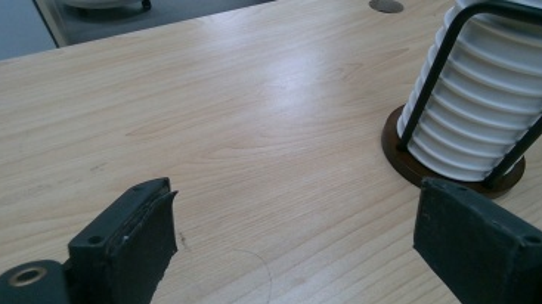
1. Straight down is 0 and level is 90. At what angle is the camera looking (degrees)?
Around 44 degrees.
